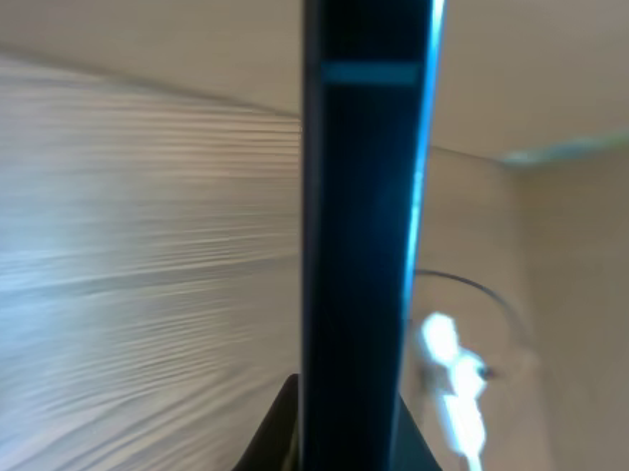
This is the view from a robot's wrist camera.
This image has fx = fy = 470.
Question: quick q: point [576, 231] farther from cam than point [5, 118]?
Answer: yep

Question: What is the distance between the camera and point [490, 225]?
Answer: ~902 millimeters

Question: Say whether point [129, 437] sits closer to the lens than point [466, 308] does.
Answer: yep

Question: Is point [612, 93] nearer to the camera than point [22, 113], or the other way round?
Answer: point [22, 113]

